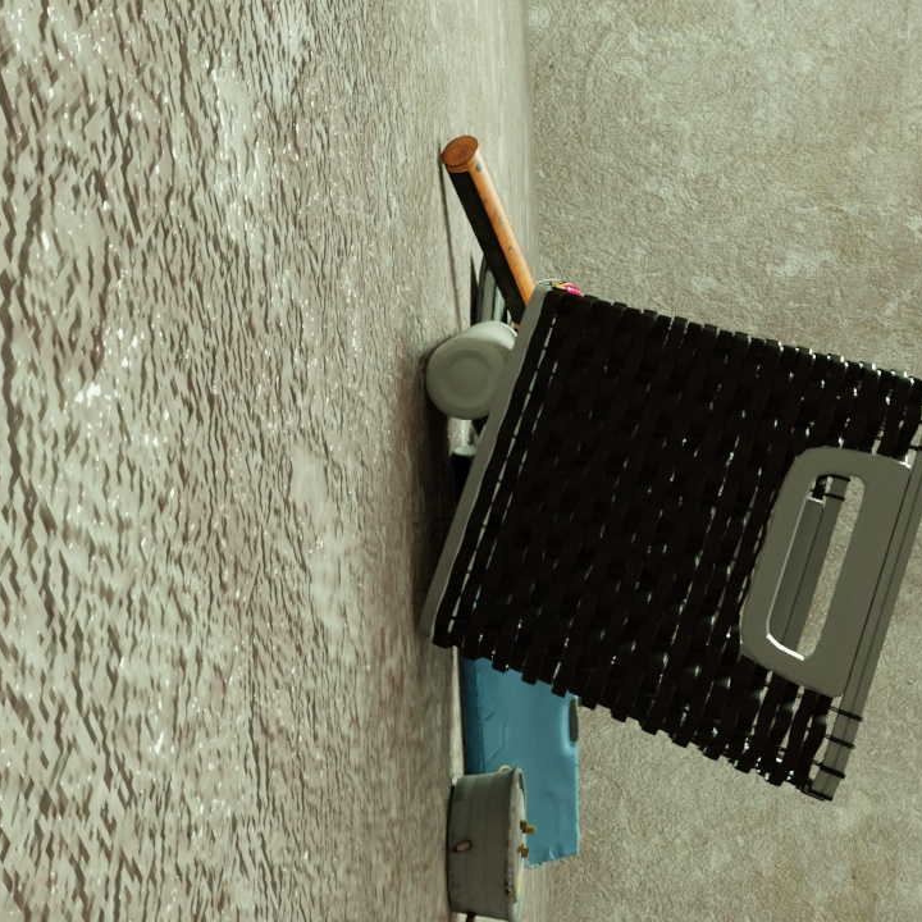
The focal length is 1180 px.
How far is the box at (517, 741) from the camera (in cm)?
92.0
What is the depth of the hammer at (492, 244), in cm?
96.4
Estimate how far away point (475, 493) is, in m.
0.869
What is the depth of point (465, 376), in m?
0.808
